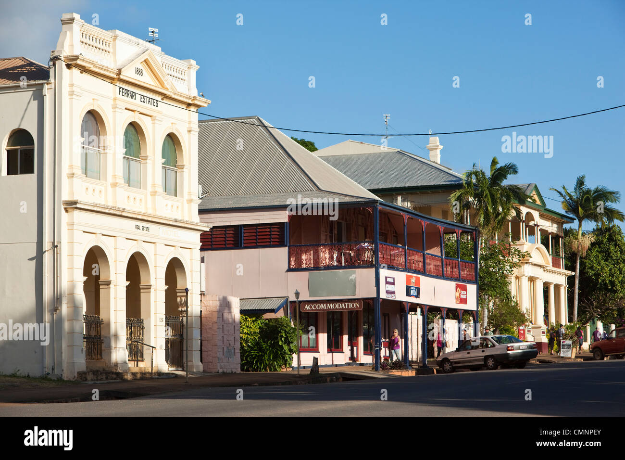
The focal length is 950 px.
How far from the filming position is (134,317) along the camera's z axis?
2992 cm

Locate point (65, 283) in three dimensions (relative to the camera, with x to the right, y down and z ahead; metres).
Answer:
(-6.65, 1.44, 25.61)

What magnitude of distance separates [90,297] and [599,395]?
16580 mm

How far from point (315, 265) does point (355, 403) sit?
1814 centimetres

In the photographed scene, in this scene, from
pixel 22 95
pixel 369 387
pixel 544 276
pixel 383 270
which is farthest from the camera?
pixel 544 276

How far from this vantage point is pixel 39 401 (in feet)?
65.0

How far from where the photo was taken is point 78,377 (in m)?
25.3

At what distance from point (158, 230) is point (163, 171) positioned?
82.1 inches

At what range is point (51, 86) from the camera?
85.0ft

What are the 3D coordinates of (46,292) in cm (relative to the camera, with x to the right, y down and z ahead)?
(-714, 167, 2552)

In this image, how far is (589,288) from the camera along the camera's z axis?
6391cm

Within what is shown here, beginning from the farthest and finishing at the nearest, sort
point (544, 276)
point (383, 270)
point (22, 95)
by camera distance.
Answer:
point (544, 276) > point (383, 270) > point (22, 95)

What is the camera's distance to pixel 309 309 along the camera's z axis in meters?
34.4

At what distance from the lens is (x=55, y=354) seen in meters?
25.4

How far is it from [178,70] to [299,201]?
6536mm

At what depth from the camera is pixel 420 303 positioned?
36406mm

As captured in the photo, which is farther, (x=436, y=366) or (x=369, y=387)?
(x=436, y=366)

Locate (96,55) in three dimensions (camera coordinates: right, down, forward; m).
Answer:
(-6.14, -4.96, 27.02)

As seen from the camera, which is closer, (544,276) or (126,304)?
(126,304)

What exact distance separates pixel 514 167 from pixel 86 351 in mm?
23327

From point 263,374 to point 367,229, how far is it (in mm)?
12007

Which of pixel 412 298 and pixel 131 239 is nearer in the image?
pixel 131 239

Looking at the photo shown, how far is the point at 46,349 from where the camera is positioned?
25.5 metres
